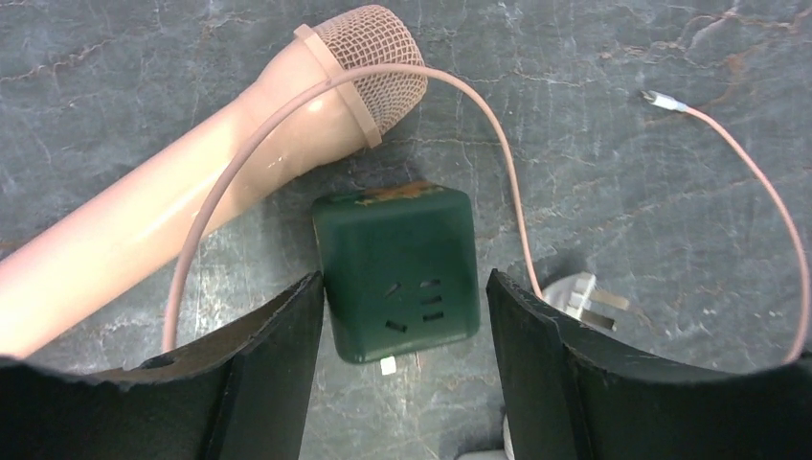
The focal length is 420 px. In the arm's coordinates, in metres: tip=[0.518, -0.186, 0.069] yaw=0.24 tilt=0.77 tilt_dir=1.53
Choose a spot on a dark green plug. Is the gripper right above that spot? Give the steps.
Dark green plug: at (393, 232)
Where the gripper would land: (407, 282)
Error right in the picture ~ -0.006 m
Error up in the picture ~ 0.019 m
Picture right, in the arm's axes = (cos(yaw), sin(yaw)) = (cos(0.24), sin(0.24)) = (0.971, 0.238)
Picture up, in the arm's axes = (-sin(yaw), cos(yaw)) = (-0.238, 0.971)
Move = error right * picture right + error up * picture up = -0.006 * (0.971, 0.238) + 0.019 * (-0.238, 0.971) = (-0.010, 0.017) m
Target = tip + move = (0.518, -0.186) + (-0.010, 0.017) = (0.508, -0.169) m
Distance to move = sqrt((-0.010)**2 + 0.017**2) = 0.01972 m
Lined up (within 0.02 m)? 0.01972 < 0.02, so yes
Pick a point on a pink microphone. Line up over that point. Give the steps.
Pink microphone: at (117, 240)
Where the gripper would land: (407, 282)
Error right in the picture ~ -0.098 m
Error up in the picture ~ 0.016 m
Picture right, in the arm's axes = (cos(yaw), sin(yaw)) = (cos(0.24), sin(0.24)) = (0.971, 0.238)
Picture up, in the arm's axes = (-sin(yaw), cos(yaw)) = (-0.238, 0.971)
Move = error right * picture right + error up * picture up = -0.098 * (0.971, 0.238) + 0.016 * (-0.238, 0.971) = (-0.099, -0.008) m
Target = tip + move = (0.518, -0.186) + (-0.099, -0.008) = (0.419, -0.194) m
Distance to move = sqrt((-0.099)**2 + (-0.008)**2) = 0.099 m
Already lined up (within 0.02 m)? 0.099 >= 0.02, so no
